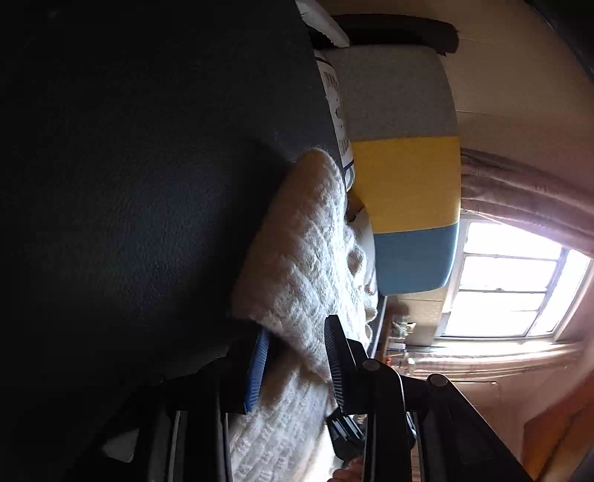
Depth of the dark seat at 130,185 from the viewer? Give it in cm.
around 7.3 cm

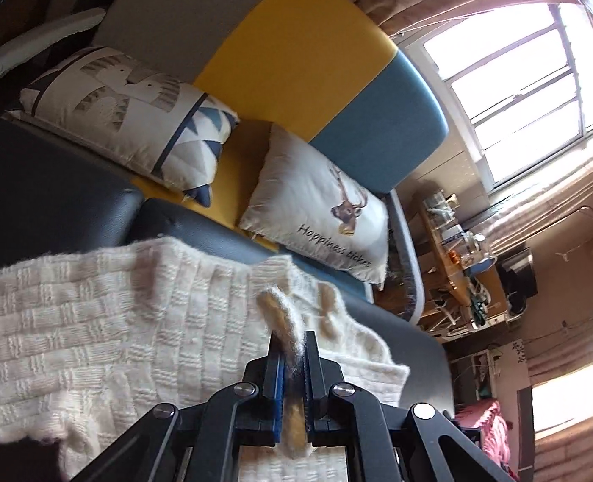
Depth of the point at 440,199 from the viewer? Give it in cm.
around 118.8 cm

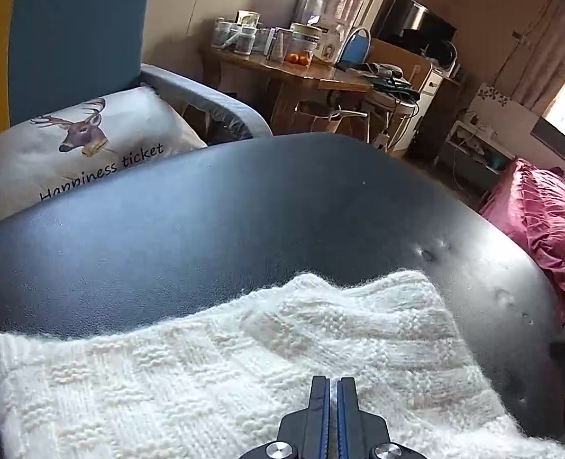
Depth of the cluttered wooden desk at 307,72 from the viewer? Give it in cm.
around 104.0 cm

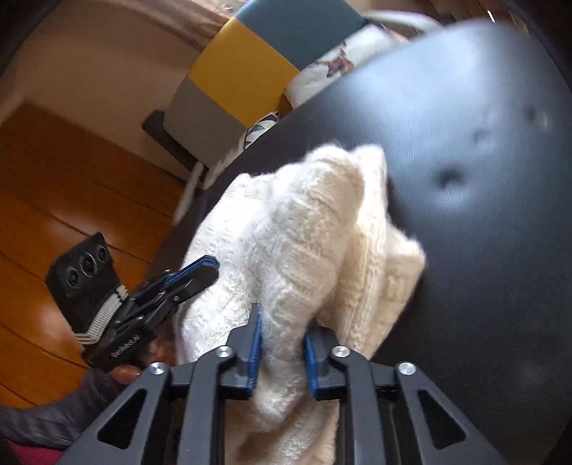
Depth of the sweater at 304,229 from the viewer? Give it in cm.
around 9.1 cm

